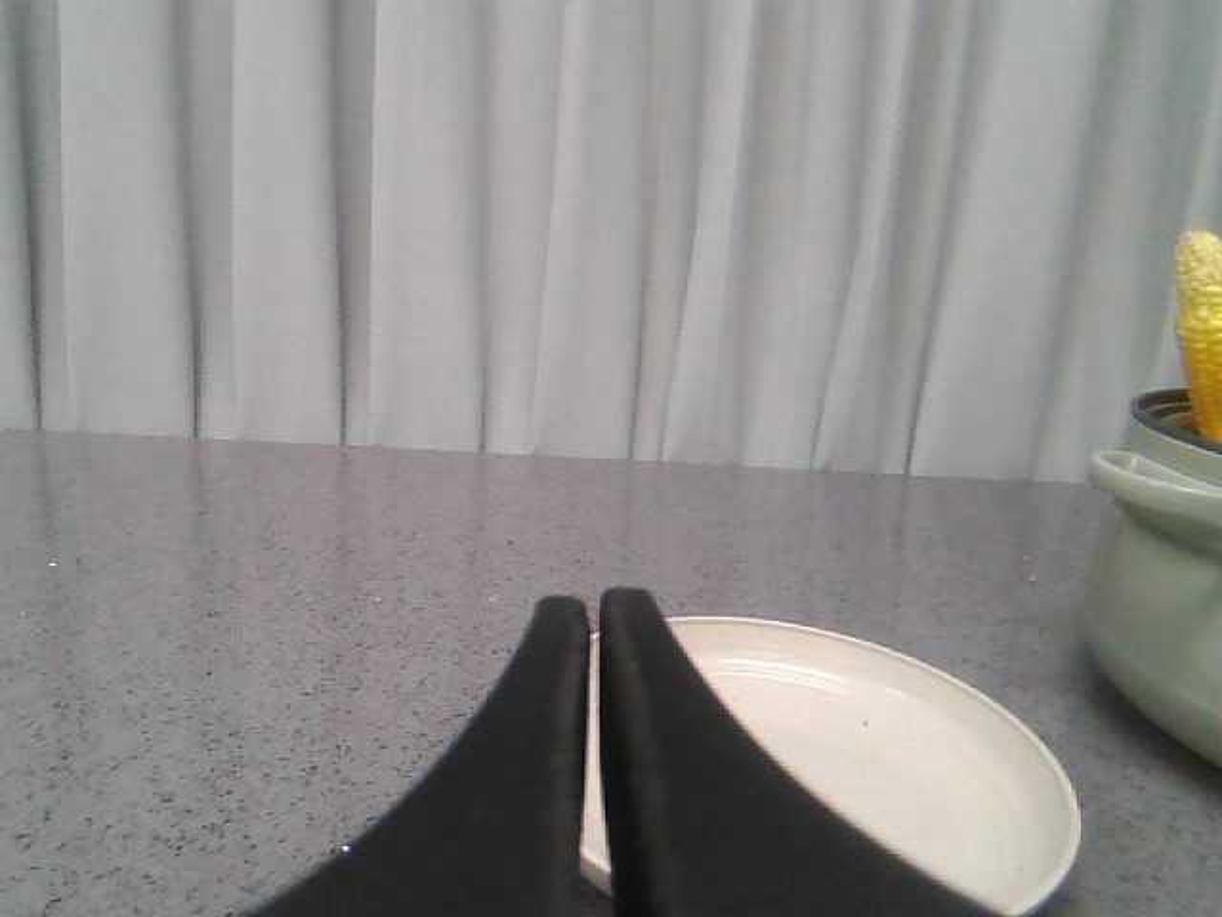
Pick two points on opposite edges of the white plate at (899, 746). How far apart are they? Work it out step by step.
Physical span ~ 17.8 cm
Endpoints: (705, 617), (1072, 862)
Apparent span = sqrt((1072 - 705)**2 + (862 - 617)**2) = 441 px
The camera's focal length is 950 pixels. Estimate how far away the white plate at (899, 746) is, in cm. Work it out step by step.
Distance from the camera = focal length * physical span / apparent span = 950 * 17.8 / 441 = 38.3 cm
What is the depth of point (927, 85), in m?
0.75
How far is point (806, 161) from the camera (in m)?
0.77
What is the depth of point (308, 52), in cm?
73.1
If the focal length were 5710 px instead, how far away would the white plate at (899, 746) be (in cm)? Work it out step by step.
Distance from the camera = focal length * physical span / apparent span = 5710 * 17.8 / 441 = 230.5 cm
